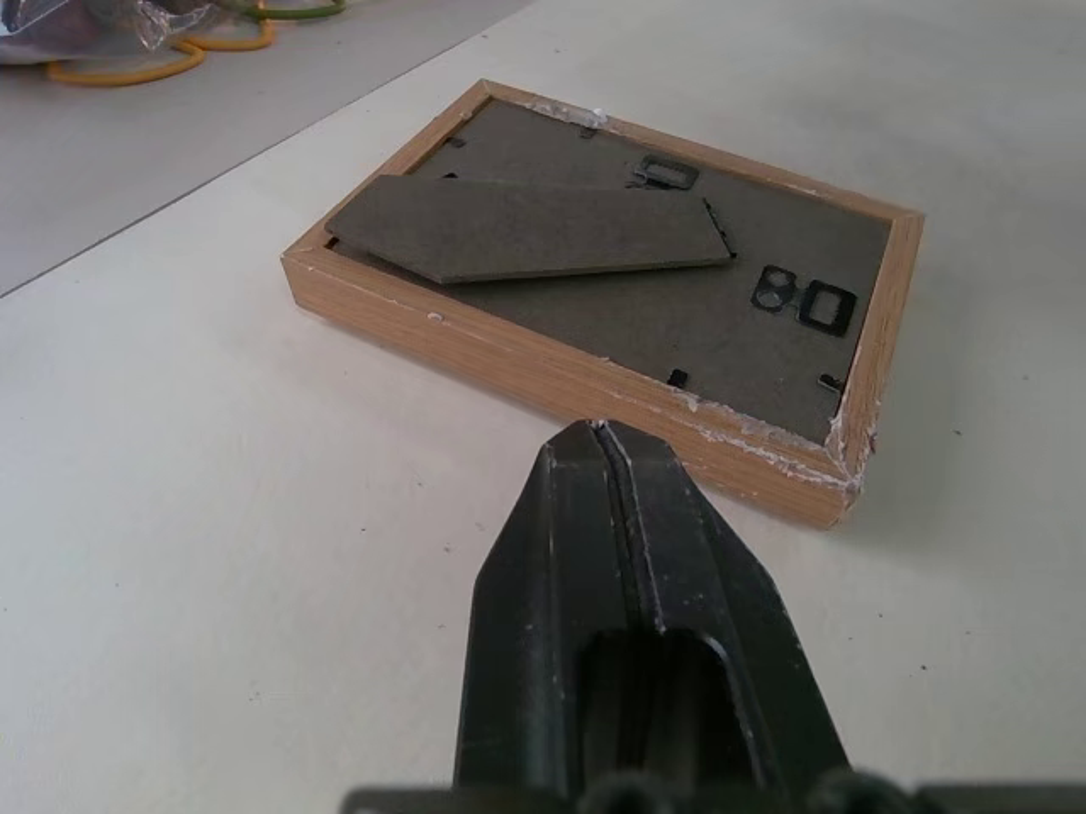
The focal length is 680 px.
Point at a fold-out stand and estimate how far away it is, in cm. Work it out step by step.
Pixel: (525, 229)
Endpoints: (326, 226), (721, 241)
Size in pixels = sqrt((721 - 326)^2 + (241 - 226)^2) = 395 px
Physical size ≈ 11.3 cm
Distance from the camera = focal length * physical size / size in pixels = 680 * 11.3 / 395 = 19.5 cm
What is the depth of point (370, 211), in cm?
19.2
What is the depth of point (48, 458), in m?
0.165
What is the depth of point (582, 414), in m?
0.173
